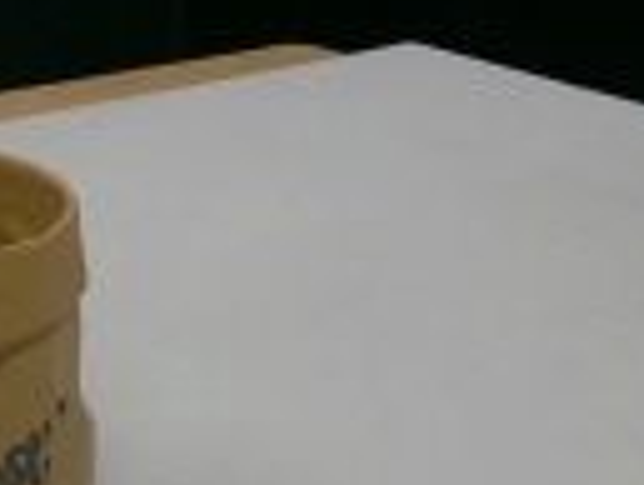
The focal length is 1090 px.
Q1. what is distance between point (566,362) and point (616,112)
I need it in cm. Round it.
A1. Roughly 32cm in a straight line.

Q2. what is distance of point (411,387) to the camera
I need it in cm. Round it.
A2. The camera is 32cm from point (411,387).

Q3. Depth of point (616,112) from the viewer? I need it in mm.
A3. 628mm, roughly.

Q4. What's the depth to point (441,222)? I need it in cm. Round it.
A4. Its depth is about 45cm.

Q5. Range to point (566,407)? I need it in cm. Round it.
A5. That's 31cm.

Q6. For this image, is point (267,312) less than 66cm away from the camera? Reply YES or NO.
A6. YES.

